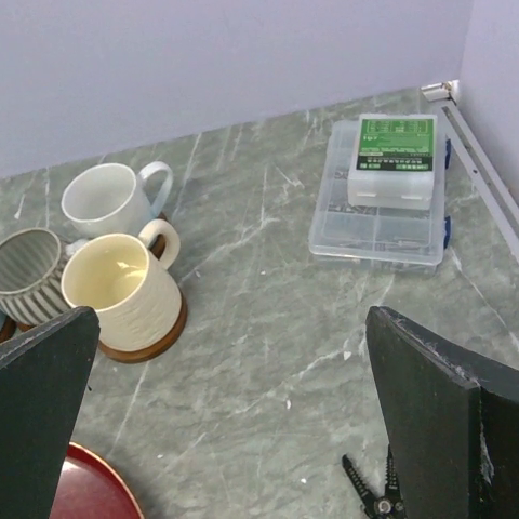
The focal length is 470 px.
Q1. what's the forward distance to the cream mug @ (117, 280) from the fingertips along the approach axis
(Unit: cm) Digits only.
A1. 22.1

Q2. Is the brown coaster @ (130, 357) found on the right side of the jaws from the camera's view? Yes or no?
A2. no

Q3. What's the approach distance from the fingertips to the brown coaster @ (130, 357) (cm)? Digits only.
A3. 15.4

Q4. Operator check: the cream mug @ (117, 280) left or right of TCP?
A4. left

